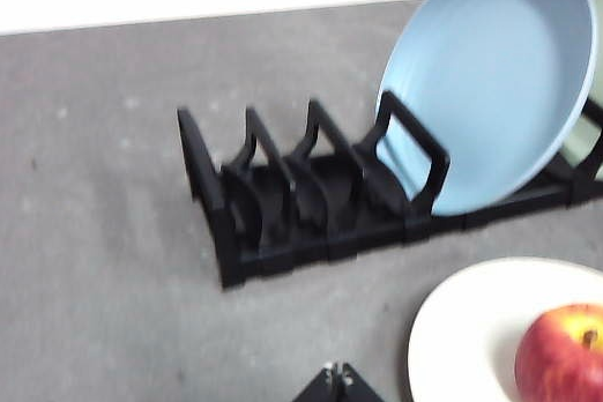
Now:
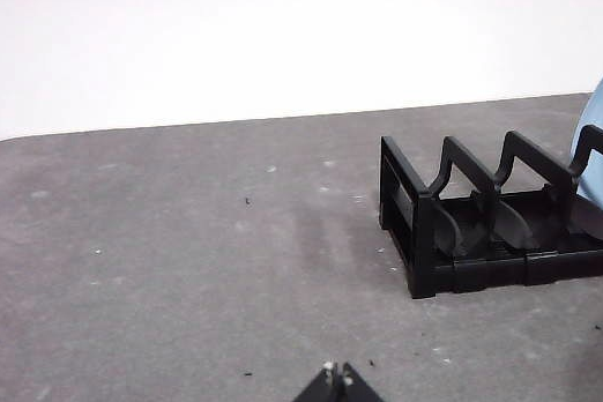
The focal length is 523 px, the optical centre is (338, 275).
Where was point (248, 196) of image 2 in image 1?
[36, 158]
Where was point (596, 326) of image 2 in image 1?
[385, 306]
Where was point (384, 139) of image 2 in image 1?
[179, 113]
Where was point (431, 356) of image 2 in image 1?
[238, 360]
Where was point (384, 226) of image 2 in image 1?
[193, 198]
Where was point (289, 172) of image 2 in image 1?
[84, 119]
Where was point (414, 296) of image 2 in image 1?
[224, 287]
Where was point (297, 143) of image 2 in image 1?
[92, 71]
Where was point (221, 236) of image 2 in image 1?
[5, 221]
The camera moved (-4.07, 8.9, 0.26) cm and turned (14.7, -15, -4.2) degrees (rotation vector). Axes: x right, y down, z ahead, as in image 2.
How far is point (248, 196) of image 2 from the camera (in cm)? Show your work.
Match in image 1: (36, 158)
Lens distortion: small
Without the rotation = (36, 158) rotated by (-14.7, 15, 4.2) degrees = (207, 285)
Disparity in y = 285 − 196 = 89 px
Pixels from centre = 285 − 275 = 10 px
Depth = (focal length × move down − pixels from centre × move ahead) ÷ disparity = (523 × 8.9 − 10 × 0.26) ÷ 89 = (4654.7 − 2.6) ÷ 89 = 4652.1 ÷ 89 = 52.3 cm
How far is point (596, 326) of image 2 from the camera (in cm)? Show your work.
Match in image 1: (385, 306)
Lens distortion: small
Without the rotation = (385, 306) rotated by (-14.7, 15, 4.2) degrees = (529, 462)
Disparity in y = 462 − 326 = 136 px
Pixels from centre = 462 − 275 = 187 px
Depth = (focal length × move down − pixels from centre × move ahead) ÷ disparity = (523 × 8.9 − 187 × 0.26) ÷ 136 = (4654.7 − 48.62) ÷ 136 = 4606.08 ÷ 136 = 33.9 cm
